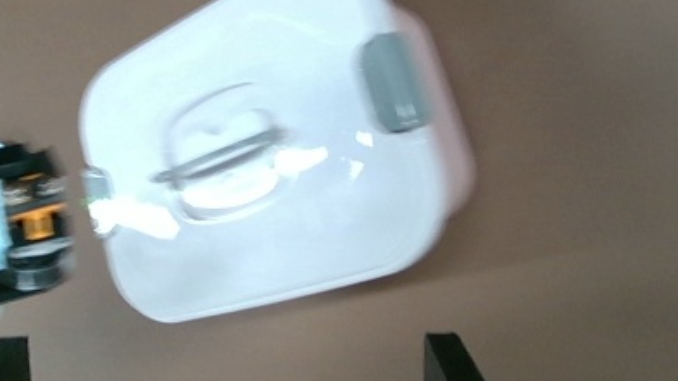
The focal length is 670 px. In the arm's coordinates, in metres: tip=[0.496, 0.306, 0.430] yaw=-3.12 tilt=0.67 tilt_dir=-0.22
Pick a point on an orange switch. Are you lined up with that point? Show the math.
Orange switch: pixel (35, 212)
Going straight down, the gripper lands at: (601, 192)
Gap right in the picture ≈ -0.189 m
Gap up in the picture ≈ 0.012 m (as if seen from straight overhead; perspective puts the point's pixel below the landing spot)
Picture right, in the arm's axes = (cos(yaw), sin(yaw)) = (cos(-3.12), sin(-3.12)) = (-1.000, -0.022)
Picture up, in the arm's axes = (-sin(yaw), cos(yaw)) = (0.022, -1.000)
Move = gap right × picture right + gap up × picture up = -0.189 × (-1.000, -0.022) + 0.012 × (0.022, -1.000) = (0.189, -0.008) m
Goal = tip + move = (0.496, 0.306) + (0.189, -0.008) = (0.685, 0.298) m
Length of the move = √(0.189² + (-0.008)²) = 0.189 m
Lined up (within 0.02 m)? 0.189 ≥ 0.02, so no
